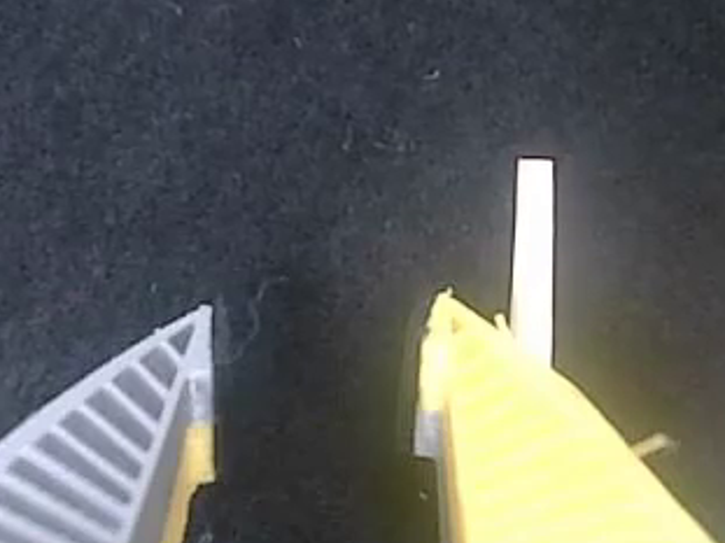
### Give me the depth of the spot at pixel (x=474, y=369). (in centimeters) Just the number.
11.6

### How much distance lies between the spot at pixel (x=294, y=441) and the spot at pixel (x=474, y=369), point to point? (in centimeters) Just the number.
3.5

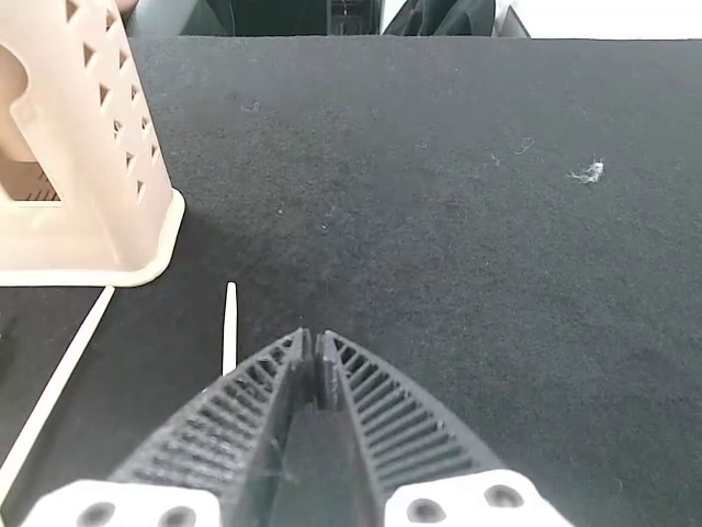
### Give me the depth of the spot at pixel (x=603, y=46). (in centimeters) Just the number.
36.5

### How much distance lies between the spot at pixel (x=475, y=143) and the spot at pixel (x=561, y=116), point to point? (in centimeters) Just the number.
6.2

